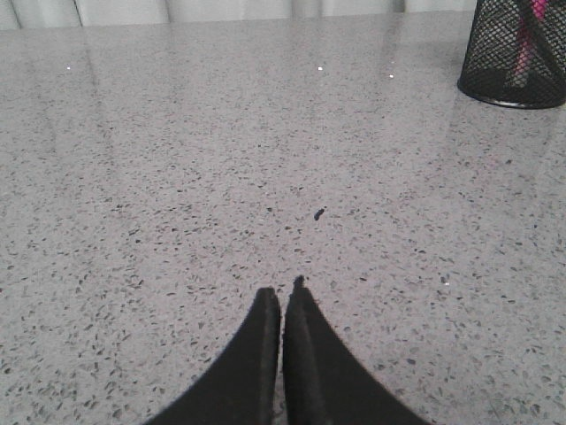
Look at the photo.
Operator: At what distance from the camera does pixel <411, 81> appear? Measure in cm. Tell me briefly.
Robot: From the lens, pixel <411, 81> is about 37.3cm away.
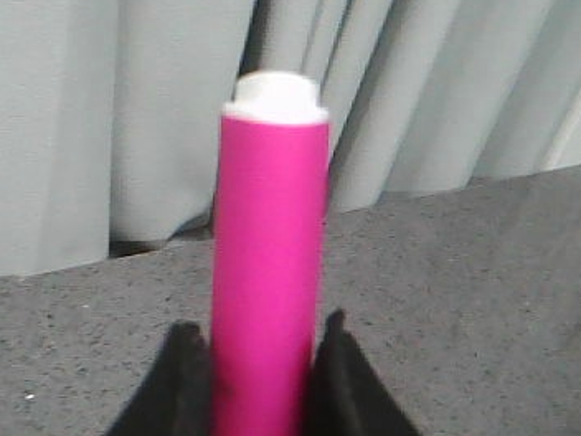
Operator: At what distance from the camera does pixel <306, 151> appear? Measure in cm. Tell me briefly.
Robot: From the lens, pixel <306, 151> is about 9.9cm away.
